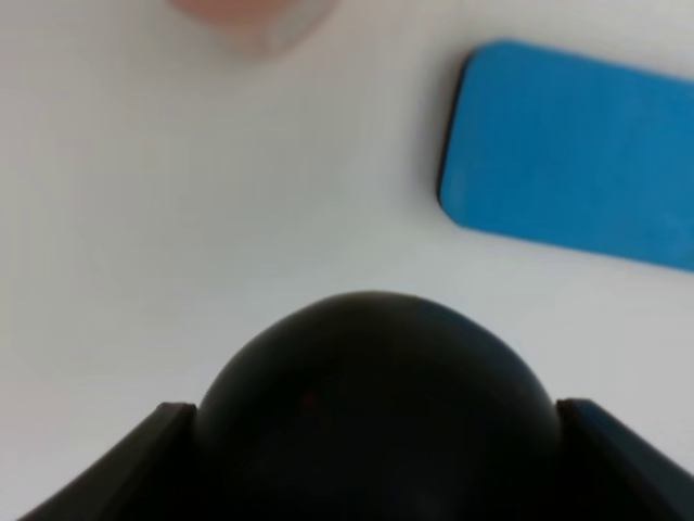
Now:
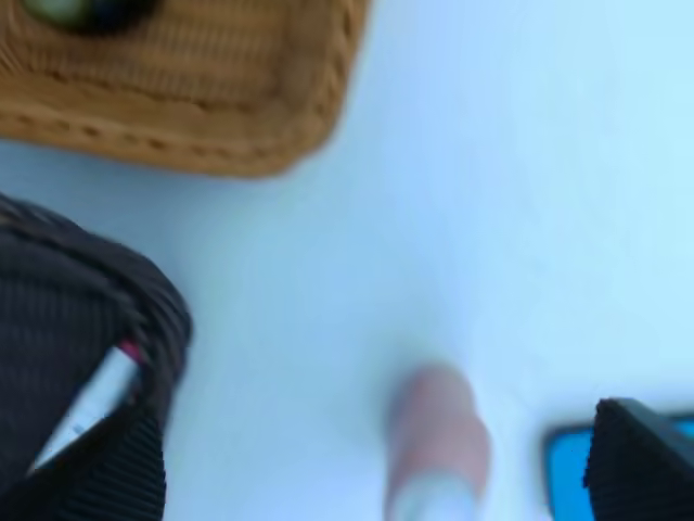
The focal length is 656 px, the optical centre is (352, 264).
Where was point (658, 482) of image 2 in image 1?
on the gripper
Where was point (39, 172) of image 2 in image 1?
out of view
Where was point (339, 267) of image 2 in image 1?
out of view
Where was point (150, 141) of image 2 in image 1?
out of view
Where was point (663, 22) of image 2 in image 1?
out of view
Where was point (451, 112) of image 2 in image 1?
out of view
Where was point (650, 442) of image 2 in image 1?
on the gripper
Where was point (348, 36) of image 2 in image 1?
out of view
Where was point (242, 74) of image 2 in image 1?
out of view
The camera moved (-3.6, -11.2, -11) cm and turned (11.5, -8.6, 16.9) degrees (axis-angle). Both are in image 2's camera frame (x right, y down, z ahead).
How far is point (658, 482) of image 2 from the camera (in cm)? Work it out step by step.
Same point in image 1: it moves with the camera, so can't triangulate
Depth ≈ 9.6 cm
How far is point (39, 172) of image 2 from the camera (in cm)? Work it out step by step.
Same point in image 1: out of view, so can't triangulate
Depth ≈ 30.3 cm
